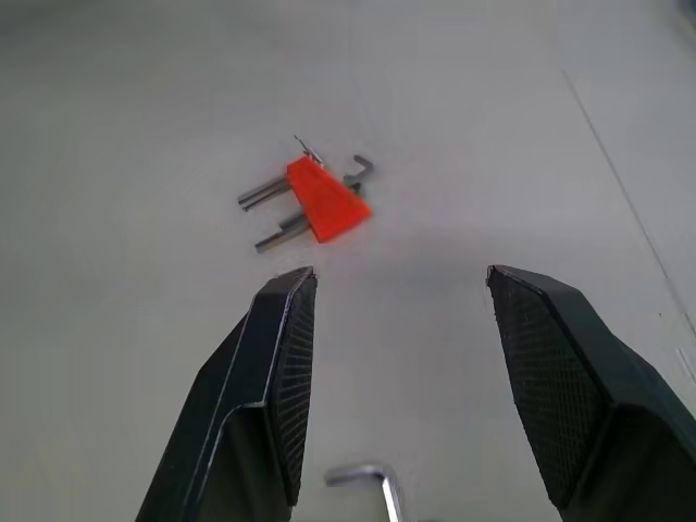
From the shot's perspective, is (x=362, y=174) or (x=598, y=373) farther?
(x=362, y=174)

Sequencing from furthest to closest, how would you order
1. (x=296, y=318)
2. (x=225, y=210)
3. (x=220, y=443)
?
(x=225, y=210)
(x=296, y=318)
(x=220, y=443)

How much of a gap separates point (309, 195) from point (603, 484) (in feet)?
0.64

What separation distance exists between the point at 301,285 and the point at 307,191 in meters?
0.16

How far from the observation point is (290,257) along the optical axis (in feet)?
0.78

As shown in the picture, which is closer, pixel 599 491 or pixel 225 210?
pixel 599 491

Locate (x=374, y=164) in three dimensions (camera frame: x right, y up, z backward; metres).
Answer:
(0.021, 0.061, -0.276)

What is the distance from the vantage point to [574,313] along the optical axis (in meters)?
0.07

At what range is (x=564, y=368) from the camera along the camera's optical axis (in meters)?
0.07

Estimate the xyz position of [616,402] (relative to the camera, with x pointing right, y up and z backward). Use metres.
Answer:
(0.036, -0.019, -0.057)

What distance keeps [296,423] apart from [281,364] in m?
0.01

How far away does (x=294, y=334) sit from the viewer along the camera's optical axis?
76 millimetres

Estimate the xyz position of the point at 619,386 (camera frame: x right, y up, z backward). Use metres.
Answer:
(0.038, -0.017, -0.058)

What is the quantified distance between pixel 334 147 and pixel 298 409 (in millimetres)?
227

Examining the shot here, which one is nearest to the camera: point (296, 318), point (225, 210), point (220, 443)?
point (220, 443)

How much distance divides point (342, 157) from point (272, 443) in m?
0.23

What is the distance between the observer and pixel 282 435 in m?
0.07

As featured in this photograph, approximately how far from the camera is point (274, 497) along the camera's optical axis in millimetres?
69

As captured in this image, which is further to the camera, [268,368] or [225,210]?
[225,210]

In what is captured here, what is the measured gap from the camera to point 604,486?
0.203 ft

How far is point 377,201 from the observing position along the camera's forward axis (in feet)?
0.86

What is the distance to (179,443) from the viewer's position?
0.06m
